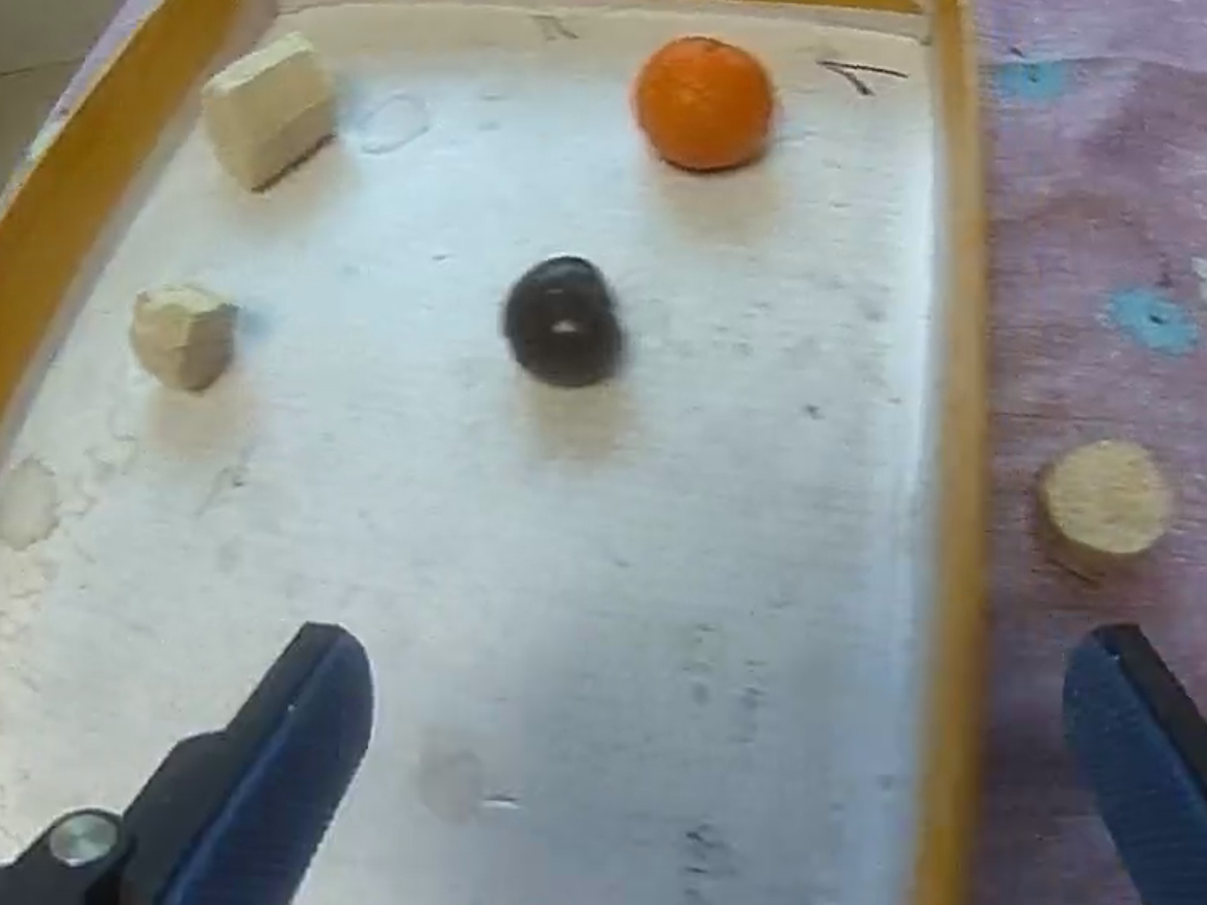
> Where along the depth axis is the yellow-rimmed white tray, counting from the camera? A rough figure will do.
The yellow-rimmed white tray lies at roughly 19 centimetres from the camera.
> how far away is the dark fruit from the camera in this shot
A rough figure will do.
The scene depth at the dark fruit is 21 centimetres.
